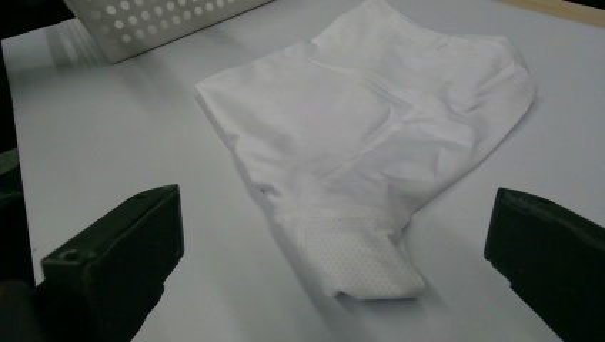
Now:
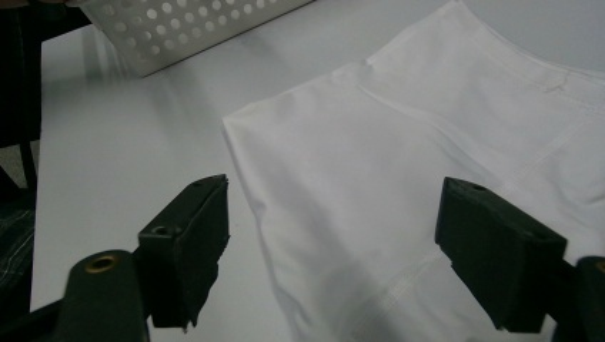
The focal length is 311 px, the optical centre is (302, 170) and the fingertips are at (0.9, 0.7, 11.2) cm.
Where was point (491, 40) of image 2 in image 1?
[401, 21]
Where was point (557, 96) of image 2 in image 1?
[444, 50]
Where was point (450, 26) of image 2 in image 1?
[372, 13]
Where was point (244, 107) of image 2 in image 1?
[214, 75]
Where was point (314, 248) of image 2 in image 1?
[279, 156]
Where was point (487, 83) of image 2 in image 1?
[400, 48]
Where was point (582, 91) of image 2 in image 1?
[459, 45]
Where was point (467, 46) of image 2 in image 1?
[385, 26]
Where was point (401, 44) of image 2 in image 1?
[337, 28]
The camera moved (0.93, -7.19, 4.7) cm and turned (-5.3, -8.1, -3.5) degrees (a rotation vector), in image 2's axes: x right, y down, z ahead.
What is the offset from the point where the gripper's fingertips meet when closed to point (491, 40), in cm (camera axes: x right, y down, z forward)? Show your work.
Match in image 1: (401, 21)
Lens distortion: small
Without the rotation = (401, 21) rotated by (5.3, 8.1, 3.5) degrees = (470, -18)
Disparity in y = -18 - 40 = -58 px
Pixels from centre = -18 - 170 = -188 px
Depth = (focal length * move down - pixels from centre * move ahead) / disparity = (311 * (-7.19) - (-188) * 4.7) / (-58) = (-2236.09 - (-883.6)) / (-58) = -1352.49 / (-58) = 23.3 cm
Right of the camera: about 14.3 cm
Down from the camera: about -9.9 cm
From the fingertips = (right, down, depth) - fingertips = (14.3, -9.9, 23.3) - (0.9, 0.7, 11.2) = (13.4, -10.6, 12.1) cm
If I closed now, would that point be between the fingertips? no
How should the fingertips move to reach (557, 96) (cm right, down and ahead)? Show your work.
Match in image 1: (444, 50)
Lens distortion: small
Without the rotation = (444, 50) rotated by (5.3, 8.1, 3.5) degrees = (518, 15)
Disparity in y = 15 - 96 = -81 px
Pixels from centre = 15 - 170 = -155 px
Depth = (focal length * move down - pixels from centre * move ahead) / disparity = (311 * (-7.19) - (-155) * 4.7) / (-81) = (-2236.09 - (-728.5)) / (-81) = -1507.59 / (-81) = 18.6 cm
Right of the camera: about 15.4 cm
Down from the camera: about -4.5 cm
From the fingertips = (right, down, depth) - fingertips = (15.4, -4.5, 18.6) - (0.9, 0.7, 11.2) = (14.5, -5.2, 7.4) cm
If I closed now, would that point be between the fingertips? no
